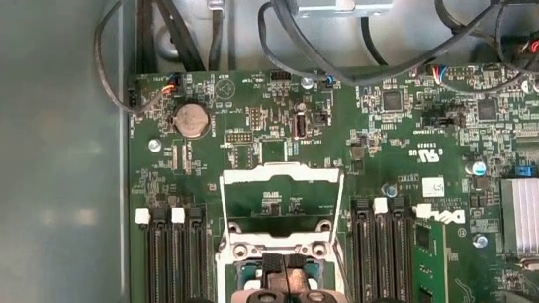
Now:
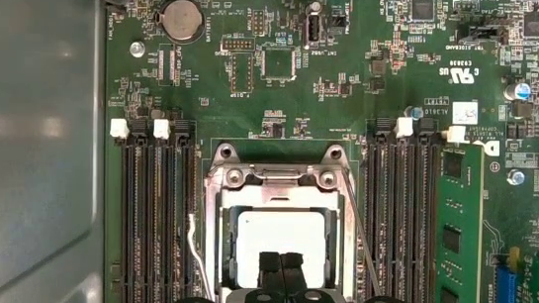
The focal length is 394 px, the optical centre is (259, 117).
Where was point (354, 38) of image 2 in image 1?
[336, 127]
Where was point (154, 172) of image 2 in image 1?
[172, 249]
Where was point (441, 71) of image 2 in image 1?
[411, 153]
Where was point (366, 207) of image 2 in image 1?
[353, 272]
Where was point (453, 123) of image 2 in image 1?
[423, 196]
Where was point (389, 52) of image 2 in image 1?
[366, 139]
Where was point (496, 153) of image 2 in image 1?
[462, 221]
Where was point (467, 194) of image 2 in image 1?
[435, 262]
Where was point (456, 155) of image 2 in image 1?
[424, 229]
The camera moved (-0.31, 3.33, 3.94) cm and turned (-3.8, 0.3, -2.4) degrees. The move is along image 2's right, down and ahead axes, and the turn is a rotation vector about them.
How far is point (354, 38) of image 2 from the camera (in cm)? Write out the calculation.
Same point in image 1: (336, 127)
Lens distortion: small
Corrected for the turn = (336, 127) rotated by (3.8, -0.3, 2.4) degrees = (334, 104)
Disparity in y = 104 − 38 = 66 px
Pixels from centre = 104 − 117 = -13 px
Depth = (focal length × move down − pixels from centre × move ahead) ÷ disparity = (394 × 3.33 − (-13) × 3.94) ÷ 66 = (1312.02 − (-51.22)) ÷ 66 = 1363.24 ÷ 66 = 20.7 cm
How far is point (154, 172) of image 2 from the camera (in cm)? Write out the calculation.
Same point in image 1: (172, 249)
Lens distortion: small
Corrected for the turn = (172, 249) rotated by (3.8, -0.3, 2.4) degrees = (167, 217)
Disparity in y = 217 − 172 = 45 px
Pixels from centre = 217 − 117 = 100 px
Depth = (focal length × move down − pixels from centre × move ahead) ÷ disparity = (394 × 3.33 − 100 × 3.94) ÷ 45 = (1312.02 − 394) ÷ 45 = 918.02 ÷ 45 = 20.4 cm
